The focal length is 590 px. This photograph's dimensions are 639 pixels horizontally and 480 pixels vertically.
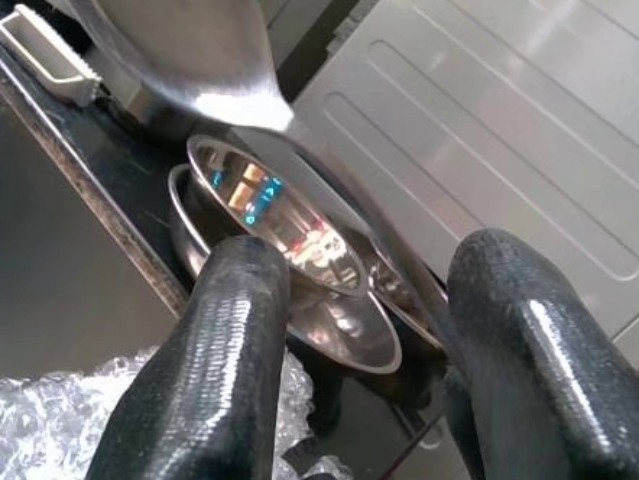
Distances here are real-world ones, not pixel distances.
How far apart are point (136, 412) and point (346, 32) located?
688 millimetres

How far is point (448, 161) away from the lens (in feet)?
2.127

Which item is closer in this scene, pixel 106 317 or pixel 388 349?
pixel 106 317

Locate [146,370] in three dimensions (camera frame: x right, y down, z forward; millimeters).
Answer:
(-20, 15, 65)

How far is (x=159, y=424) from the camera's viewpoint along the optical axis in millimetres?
57

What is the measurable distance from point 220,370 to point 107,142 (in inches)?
14.19

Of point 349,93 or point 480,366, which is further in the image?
point 349,93

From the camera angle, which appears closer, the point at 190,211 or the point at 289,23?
the point at 190,211

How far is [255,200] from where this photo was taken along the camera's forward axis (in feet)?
1.303

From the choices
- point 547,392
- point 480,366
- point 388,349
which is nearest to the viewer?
point 547,392

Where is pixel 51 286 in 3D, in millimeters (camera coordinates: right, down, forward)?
(-155, 27, 332)

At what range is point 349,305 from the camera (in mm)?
404

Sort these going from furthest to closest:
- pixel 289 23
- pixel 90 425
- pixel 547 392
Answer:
pixel 289 23, pixel 90 425, pixel 547 392

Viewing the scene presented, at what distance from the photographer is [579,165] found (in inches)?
23.38

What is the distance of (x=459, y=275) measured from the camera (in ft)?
0.310

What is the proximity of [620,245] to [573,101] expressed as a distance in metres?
0.158

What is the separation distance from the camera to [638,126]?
57.3 centimetres

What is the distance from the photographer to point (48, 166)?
34.0 cm

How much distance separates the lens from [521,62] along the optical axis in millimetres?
614

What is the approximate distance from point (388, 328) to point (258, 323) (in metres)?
0.326

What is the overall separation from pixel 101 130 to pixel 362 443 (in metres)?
0.268

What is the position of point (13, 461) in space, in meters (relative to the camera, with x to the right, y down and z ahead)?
(-0.071, 0.051, 0.133)

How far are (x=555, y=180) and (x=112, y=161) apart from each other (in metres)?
0.452
